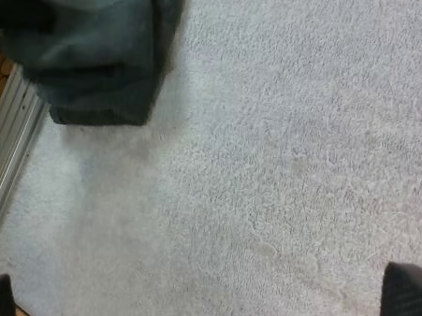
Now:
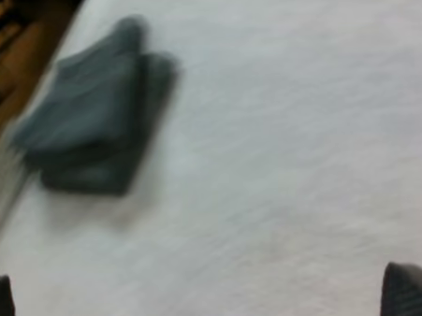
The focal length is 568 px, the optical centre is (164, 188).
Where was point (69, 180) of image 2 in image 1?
[86, 110]
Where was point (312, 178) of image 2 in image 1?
[338, 89]
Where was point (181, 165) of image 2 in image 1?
[200, 87]
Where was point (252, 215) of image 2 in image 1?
[275, 132]
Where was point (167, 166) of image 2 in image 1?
[184, 90]
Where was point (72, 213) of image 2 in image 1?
[90, 145]
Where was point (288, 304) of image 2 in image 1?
[315, 218]
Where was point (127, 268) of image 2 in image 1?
[149, 195]
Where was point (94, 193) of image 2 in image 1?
[112, 124]
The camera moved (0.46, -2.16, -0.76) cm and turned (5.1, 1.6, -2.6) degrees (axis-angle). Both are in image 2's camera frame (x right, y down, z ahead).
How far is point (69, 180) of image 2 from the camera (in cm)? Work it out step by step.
Match in image 1: (86, 110)
Lens distortion: small
With the camera's turn undone = (86, 110) rotated by (-5.1, -1.6, 2.6) degrees = (73, 157)
Parallax in y = 157 - 180 = -23 px
Pixels from centre = 157 - 188 = -31 px
Depth = (focal length × move down - pixels from centre × move ahead) / parallax = (568 × (-2.16) - (-31) × (-0.76)) / (-23) = (-1226.88 - 23.56) / (-23) = -1250.44 / (-23) = 54.4 cm
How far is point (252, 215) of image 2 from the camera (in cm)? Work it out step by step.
Match in image 1: (275, 132)
Lens distortion: small
With the camera's turn undone = (275, 132) rotated by (-5.1, -1.6, 2.6) degrees = (259, 188)
Parallax in y = 188 - 215 = -27 px
Pixels from centre = 188 - 188 = 0 px
Depth = (focal length × move down - pixels from centre × move ahead) / parallax = (568 × (-2.16) - 0 × (-0.76)) / (-27) = (-1226.88 - 0) / (-27) = -1226.88 / (-27) = 45.4 cm
